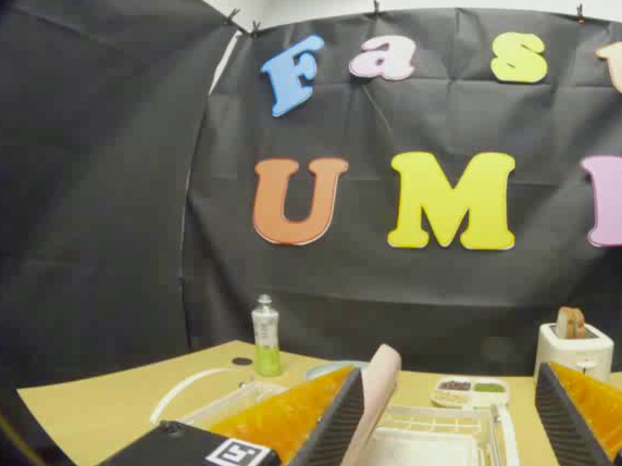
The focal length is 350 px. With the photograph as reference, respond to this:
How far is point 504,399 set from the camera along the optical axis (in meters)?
0.52

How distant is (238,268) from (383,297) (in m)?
0.47

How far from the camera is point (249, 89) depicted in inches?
48.34

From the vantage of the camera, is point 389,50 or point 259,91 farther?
point 259,91

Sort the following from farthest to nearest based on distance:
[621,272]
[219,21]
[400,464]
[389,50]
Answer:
[219,21] > [389,50] > [621,272] > [400,464]

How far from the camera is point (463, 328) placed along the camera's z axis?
81.8 centimetres

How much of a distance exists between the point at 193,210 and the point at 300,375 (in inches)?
28.63

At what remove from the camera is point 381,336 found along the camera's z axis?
0.91 meters

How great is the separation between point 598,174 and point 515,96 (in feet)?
1.24

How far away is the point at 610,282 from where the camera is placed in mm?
668

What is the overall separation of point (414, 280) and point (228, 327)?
632 mm

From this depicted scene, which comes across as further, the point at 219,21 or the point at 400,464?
the point at 219,21

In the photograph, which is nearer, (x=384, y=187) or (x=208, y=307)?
(x=384, y=187)

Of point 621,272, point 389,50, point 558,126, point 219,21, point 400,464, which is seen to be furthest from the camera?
point 219,21

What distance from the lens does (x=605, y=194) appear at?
2.299ft

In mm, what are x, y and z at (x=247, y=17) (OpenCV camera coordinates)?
(-447, -1134, 1367)

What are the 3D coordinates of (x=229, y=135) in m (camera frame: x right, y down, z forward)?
(-0.316, -0.381, 1.190)

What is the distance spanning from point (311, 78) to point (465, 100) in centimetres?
54.6

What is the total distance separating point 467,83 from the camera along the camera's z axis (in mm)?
924

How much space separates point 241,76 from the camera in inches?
48.70

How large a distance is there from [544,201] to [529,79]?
18.79 inches

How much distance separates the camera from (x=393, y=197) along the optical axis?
957 millimetres

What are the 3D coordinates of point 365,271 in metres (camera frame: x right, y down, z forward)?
(0.149, 0.119, 0.953)
